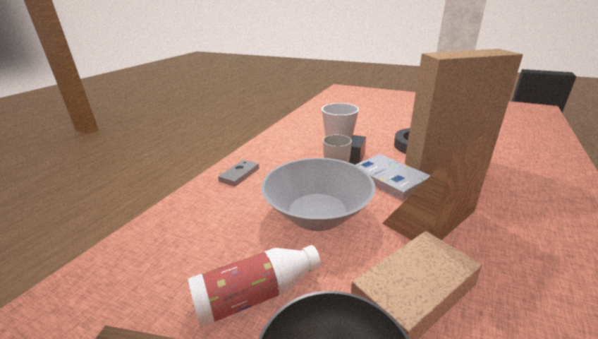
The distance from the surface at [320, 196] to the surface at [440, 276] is 24.4 centimetres.
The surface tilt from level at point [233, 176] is 1 deg.
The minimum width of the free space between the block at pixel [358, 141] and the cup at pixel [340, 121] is 1.6 centimetres.
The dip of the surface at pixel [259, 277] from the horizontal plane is 41 deg.
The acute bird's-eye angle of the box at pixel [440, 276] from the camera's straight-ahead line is 54 deg.
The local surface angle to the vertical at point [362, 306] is 9 deg.
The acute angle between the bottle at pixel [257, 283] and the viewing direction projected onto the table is 65 deg.
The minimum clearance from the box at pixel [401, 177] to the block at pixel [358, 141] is 1.3 centimetres.
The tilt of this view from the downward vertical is 61 deg.
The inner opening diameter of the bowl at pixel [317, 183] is 16.9 centimetres.
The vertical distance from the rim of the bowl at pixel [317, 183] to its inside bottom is 5.1 centimetres.
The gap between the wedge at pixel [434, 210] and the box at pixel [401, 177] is 1.2 centimetres.
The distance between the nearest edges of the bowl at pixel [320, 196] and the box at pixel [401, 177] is 6.1 centimetres.
